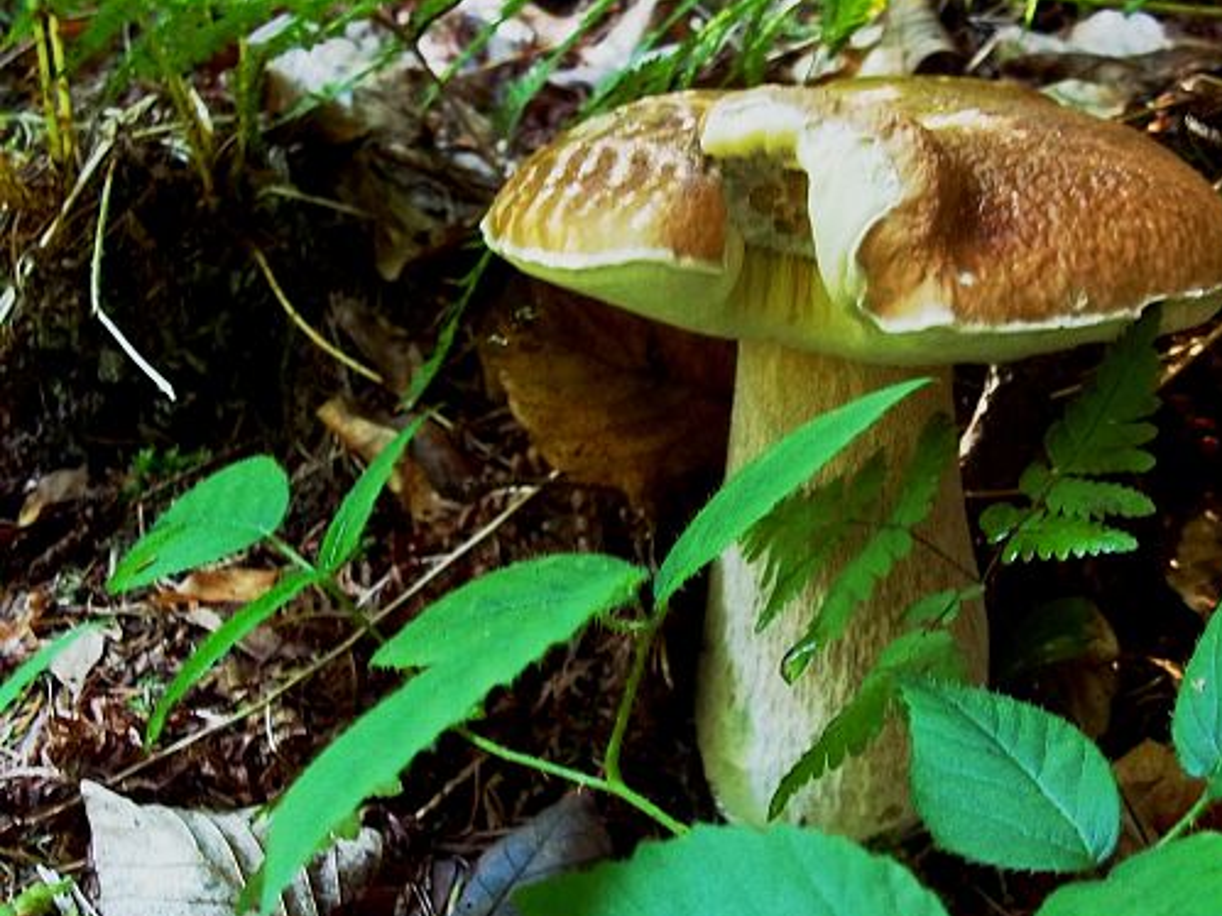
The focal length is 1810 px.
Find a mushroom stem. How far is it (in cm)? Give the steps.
Location: (755, 655)
Opposite edges: (799, 821), (848, 361)
Apparent span = sqrt((848 - 799)**2 + (821 - 361)**2) = 463 px
Physical span ~ 8.2 cm
Depth = focal length * physical span / apparent span = 1810 * 8.2 / 463 = 32.1 cm
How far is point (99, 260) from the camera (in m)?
0.364
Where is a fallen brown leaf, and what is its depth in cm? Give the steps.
Location: (611, 393)
Opposite edges: (486, 326), (726, 451)
Apparent span = sqrt((726 - 486)**2 + (451 - 326)**2) = 271 px
Physical span ~ 5.3 cm
Depth = focal length * physical span / apparent span = 1810 * 5.3 / 271 = 35.4 cm
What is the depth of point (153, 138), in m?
0.377
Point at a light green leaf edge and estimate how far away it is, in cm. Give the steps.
Location: (442, 691)
Opposite edges: (255, 882), (618, 559)
Apparent span = sqrt((618 - 255)**2 + (882 - 559)**2) = 486 px
Physical span ~ 5.5 cm
Depth = focal length * physical span / apparent span = 1810 * 5.5 / 486 = 20.5 cm
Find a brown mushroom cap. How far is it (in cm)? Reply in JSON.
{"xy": [875, 219], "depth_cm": 25.4}
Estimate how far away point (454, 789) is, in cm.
32.0
